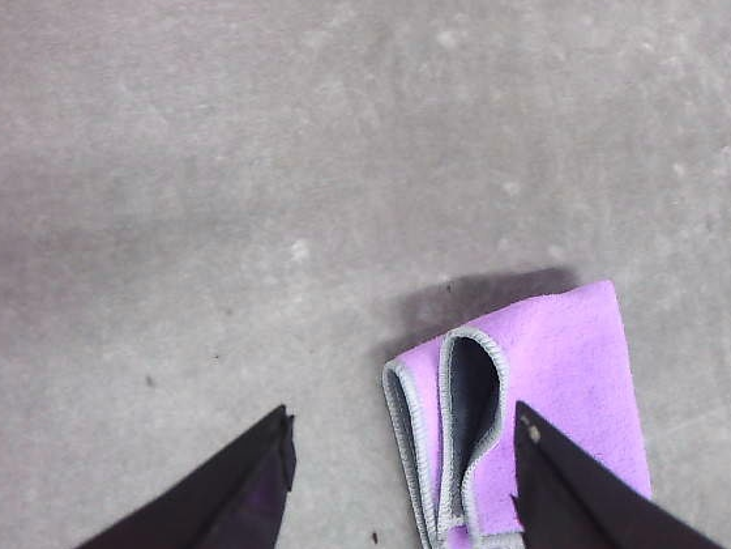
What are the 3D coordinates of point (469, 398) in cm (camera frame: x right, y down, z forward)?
(5.0, 5.9, 28.0)

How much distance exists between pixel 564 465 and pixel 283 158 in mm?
225

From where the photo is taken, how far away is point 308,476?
0.273m

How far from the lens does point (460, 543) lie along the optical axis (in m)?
0.275

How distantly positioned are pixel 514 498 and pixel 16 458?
218 mm

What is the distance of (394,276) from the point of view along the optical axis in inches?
11.85

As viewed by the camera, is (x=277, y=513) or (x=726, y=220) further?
(x=726, y=220)

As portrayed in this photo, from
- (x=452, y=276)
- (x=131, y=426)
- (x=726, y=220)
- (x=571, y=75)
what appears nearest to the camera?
(x=131, y=426)

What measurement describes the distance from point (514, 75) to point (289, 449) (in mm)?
289

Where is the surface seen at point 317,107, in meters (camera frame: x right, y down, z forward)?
(-0.024, -0.083, 0.300)

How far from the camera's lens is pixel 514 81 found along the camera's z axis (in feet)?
1.122

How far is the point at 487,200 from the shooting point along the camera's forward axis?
0.325m

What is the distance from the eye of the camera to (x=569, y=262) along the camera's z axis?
0.337 m

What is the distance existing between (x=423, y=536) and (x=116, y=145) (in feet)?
0.745

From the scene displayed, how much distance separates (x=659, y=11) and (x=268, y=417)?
40.3 centimetres

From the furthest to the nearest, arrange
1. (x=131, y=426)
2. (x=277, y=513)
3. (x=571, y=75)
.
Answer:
(x=571, y=75)
(x=131, y=426)
(x=277, y=513)

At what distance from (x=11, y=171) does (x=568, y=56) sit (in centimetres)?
30.2

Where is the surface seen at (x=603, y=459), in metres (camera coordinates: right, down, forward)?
(0.127, 0.098, 0.309)

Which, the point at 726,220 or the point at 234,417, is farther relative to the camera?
the point at 726,220

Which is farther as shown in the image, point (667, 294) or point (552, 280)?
point (667, 294)

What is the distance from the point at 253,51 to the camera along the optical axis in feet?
0.964

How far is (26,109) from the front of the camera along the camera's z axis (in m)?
0.258

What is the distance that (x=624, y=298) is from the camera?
0.347 m
